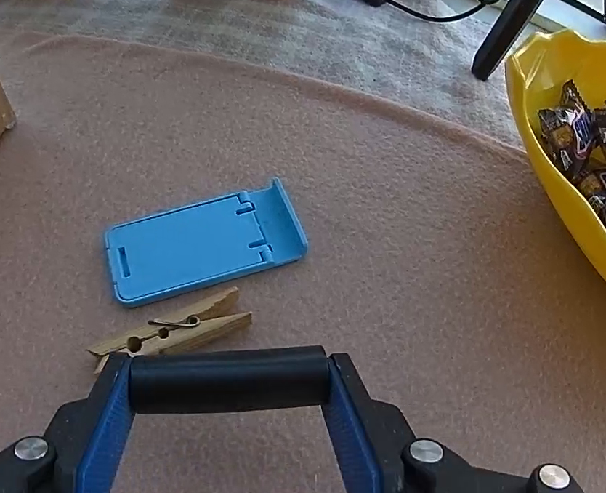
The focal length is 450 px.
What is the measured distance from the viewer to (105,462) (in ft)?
0.263

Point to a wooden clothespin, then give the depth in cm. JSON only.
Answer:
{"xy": [174, 330], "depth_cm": 15.0}

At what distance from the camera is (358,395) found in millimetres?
101

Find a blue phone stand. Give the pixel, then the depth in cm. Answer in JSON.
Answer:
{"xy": [203, 244], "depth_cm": 17.4}

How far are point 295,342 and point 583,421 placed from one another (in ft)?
0.445

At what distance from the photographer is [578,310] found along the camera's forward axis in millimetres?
185

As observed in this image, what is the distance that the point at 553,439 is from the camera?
15.5 cm

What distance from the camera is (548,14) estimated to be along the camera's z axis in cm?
30.2

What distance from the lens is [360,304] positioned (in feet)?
0.572

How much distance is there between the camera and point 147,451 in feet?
0.450

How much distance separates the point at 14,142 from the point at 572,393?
0.972 ft

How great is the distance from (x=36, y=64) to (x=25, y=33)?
4.8cm

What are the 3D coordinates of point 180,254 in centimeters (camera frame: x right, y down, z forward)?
(-4.8, 0.3, 17.1)

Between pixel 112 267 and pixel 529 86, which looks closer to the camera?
pixel 112 267

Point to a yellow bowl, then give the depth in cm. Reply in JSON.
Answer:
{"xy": [539, 83], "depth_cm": 21.2}

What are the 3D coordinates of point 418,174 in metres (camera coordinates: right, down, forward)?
(0.057, -0.034, 0.211)

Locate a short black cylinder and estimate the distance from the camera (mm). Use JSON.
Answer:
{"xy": [229, 390], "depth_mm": 113}

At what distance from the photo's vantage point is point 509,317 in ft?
0.589

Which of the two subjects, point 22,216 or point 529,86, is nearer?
point 22,216

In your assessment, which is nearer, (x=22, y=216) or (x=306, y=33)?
(x=22, y=216)

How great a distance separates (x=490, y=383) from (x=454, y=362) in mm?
19
